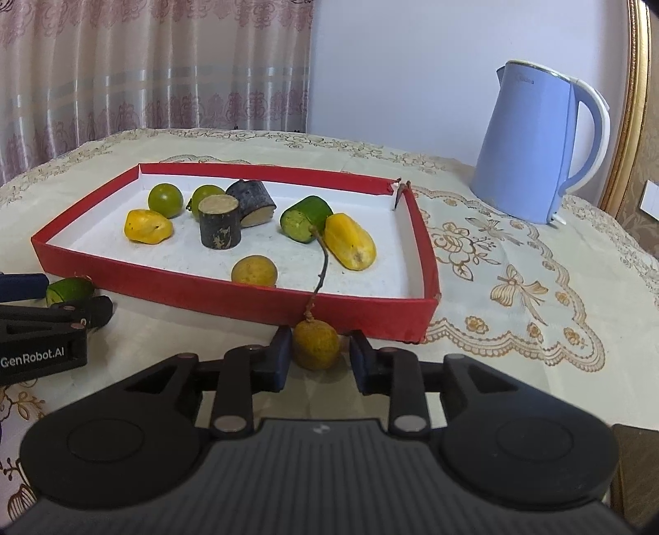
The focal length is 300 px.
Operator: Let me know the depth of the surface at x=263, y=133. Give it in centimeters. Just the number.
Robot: 60.5
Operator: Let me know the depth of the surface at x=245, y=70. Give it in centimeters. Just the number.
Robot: 101.5
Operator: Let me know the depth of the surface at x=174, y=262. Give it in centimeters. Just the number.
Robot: 21.8
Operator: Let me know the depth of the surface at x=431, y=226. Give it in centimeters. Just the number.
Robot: 31.2
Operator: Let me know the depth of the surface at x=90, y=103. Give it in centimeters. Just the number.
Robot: 65.7
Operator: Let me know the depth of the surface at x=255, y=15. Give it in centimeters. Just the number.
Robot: 90.7
